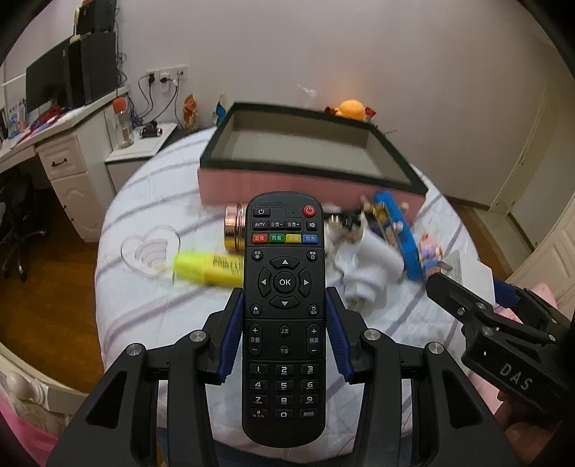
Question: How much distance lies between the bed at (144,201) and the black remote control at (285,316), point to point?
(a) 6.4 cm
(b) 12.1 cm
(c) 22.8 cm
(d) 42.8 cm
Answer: (c) 22.8 cm

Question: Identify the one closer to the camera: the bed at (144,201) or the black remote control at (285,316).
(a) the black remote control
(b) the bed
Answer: (a) the black remote control

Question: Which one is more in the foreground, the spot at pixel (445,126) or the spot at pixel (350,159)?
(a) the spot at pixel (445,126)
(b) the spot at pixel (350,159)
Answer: (b) the spot at pixel (350,159)

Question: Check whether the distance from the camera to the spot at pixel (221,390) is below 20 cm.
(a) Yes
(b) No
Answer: (a) Yes

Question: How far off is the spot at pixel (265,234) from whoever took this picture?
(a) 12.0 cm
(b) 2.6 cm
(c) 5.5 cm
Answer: (a) 12.0 cm

